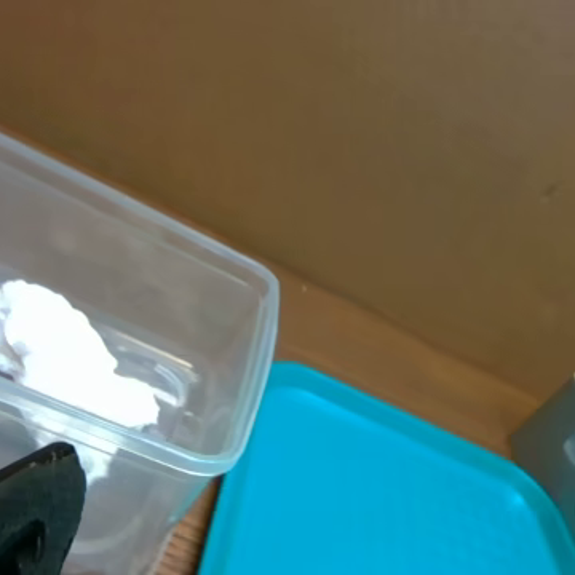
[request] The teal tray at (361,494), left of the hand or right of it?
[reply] right
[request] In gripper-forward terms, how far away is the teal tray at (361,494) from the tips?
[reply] 0.201 m
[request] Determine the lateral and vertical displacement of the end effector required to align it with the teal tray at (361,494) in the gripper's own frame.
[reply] right: 0.021 m / down: 0.226 m
